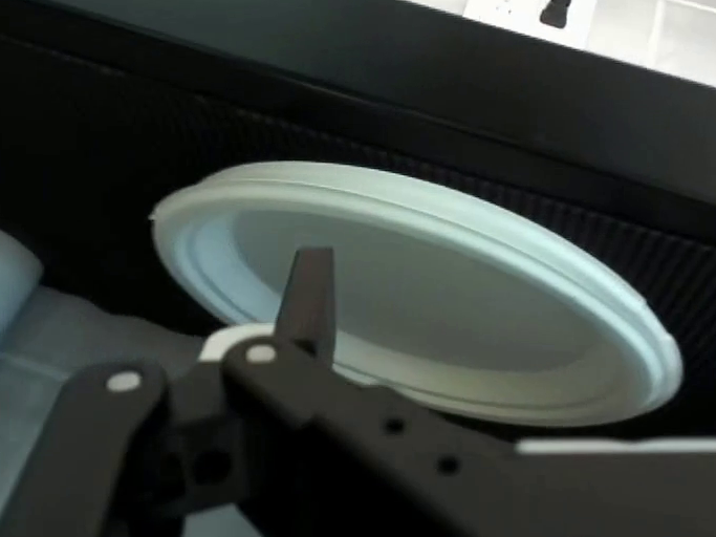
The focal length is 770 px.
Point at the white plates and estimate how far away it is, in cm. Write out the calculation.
Pixel: (416, 296)
Endpoints: (169, 196), (678, 385)
Size in the image = sqrt((678 - 169)**2 + (385 - 196)**2) = 543 px
Physical size ~ 20.6 cm
Depth = focal length * physical size / size in the image = 770 * 20.6 / 543 = 29.2 cm
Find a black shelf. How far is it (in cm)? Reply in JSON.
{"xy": [250, 7], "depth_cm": 27.2}
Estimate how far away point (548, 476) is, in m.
0.09
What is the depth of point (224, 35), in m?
0.27
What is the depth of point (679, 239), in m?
0.26
